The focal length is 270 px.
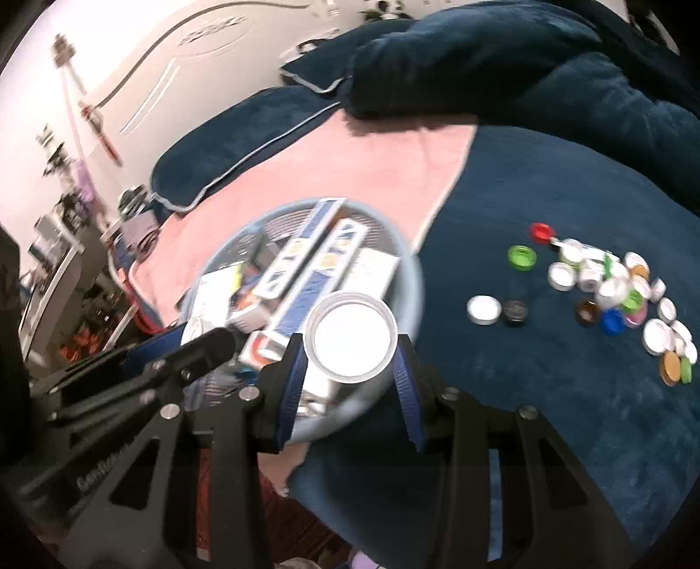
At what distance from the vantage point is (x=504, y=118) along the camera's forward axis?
1.367ft

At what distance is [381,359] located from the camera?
113 millimetres

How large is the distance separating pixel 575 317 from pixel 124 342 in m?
0.917

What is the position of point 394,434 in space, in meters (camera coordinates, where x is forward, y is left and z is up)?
(0.189, -0.039, -0.124)

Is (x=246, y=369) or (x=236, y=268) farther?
(x=236, y=268)

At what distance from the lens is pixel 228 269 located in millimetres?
252

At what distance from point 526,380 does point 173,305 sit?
0.473 m

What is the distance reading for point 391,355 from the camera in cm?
11.2

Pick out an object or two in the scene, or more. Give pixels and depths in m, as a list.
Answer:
- blanket [547, 184]: 0.302 m
- larger plain white cap [351, 336]: 0.118 m

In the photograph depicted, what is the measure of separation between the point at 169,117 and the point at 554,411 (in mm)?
1006

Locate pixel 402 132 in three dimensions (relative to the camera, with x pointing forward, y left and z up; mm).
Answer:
(494, -118, 313)

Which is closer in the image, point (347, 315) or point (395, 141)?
point (347, 315)

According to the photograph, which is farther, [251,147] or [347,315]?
[251,147]

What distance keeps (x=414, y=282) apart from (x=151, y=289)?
1.608 feet

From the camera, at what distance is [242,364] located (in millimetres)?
208

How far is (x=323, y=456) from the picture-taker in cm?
19.5

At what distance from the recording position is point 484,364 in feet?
0.652

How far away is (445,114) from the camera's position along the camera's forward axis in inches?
18.86
